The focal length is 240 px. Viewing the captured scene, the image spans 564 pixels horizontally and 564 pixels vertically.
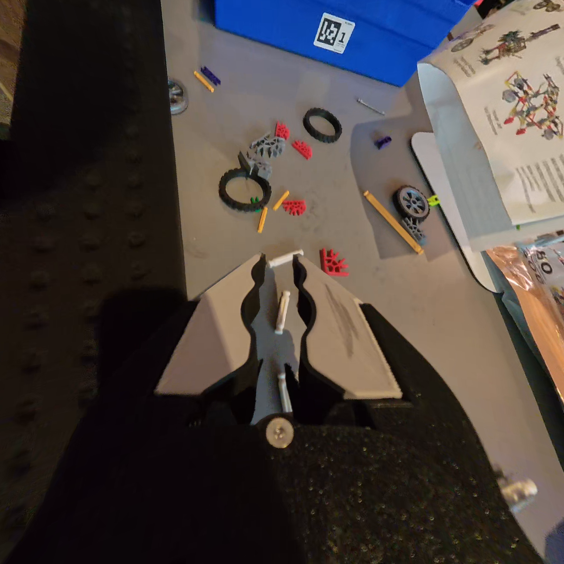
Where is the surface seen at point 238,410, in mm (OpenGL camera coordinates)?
(-28, -84, -155)

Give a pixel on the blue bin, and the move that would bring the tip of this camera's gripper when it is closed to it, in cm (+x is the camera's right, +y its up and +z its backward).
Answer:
(274,36), offset (-0.9, 27.4, -12.6)

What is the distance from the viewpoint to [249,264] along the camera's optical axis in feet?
0.397

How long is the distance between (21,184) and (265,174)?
162 mm

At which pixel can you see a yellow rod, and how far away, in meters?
(393, 222), 0.246 meters

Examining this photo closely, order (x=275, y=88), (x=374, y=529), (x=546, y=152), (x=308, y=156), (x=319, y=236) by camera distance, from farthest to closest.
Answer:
(x=275, y=88) → (x=308, y=156) → (x=319, y=236) → (x=546, y=152) → (x=374, y=529)

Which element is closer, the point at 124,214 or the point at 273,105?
the point at 124,214

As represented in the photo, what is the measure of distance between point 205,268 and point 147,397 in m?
0.127

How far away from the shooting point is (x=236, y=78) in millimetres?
255

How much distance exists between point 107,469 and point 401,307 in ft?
0.745

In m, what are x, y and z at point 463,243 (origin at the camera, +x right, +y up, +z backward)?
(0.207, 0.044, -0.269)

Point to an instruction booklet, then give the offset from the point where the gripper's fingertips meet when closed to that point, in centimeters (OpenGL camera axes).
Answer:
[503,122], offset (14.0, 8.6, 0.3)

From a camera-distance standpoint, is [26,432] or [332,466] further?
[26,432]

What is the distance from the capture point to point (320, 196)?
0.235 m

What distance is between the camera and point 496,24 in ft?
0.562

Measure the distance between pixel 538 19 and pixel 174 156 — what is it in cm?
26.9

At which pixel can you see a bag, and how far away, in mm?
(533, 290), 253 mm

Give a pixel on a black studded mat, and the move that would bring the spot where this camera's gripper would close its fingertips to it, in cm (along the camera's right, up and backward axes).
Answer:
[85, 183], offset (-12.7, 4.9, 0.0)

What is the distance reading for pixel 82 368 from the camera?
0.123 metres

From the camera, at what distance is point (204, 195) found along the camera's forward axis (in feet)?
0.652

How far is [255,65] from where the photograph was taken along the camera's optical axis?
0.270 meters

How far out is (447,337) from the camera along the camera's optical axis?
22.4 centimetres

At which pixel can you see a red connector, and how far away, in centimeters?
[332,262], 21.1 centimeters
